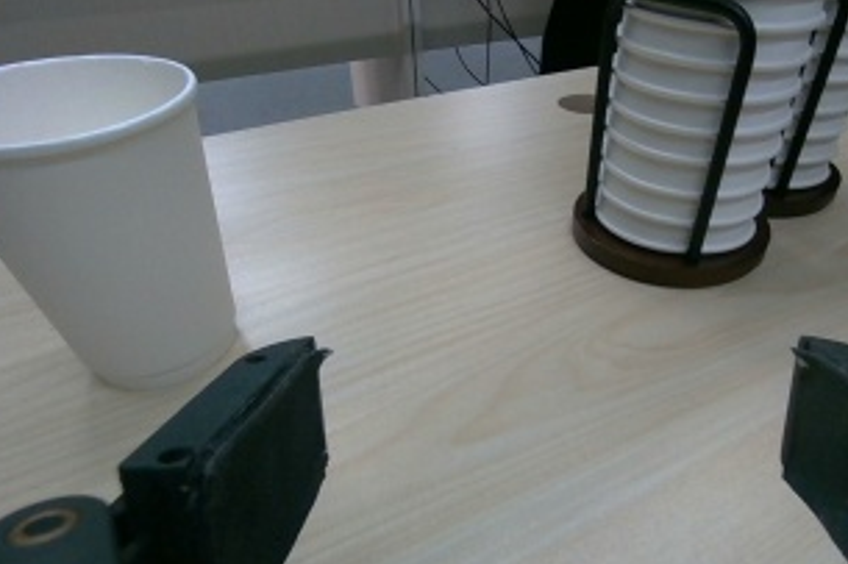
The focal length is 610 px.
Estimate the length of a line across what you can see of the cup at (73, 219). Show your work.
Real size ≈ 12.3 cm
Edges: (47, 59), (100, 376)
Apparent size = √((100 - 47)² + (376 - 59)²) = 321 px
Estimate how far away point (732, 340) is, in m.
0.273
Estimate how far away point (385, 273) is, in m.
0.307
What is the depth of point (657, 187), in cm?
28.2
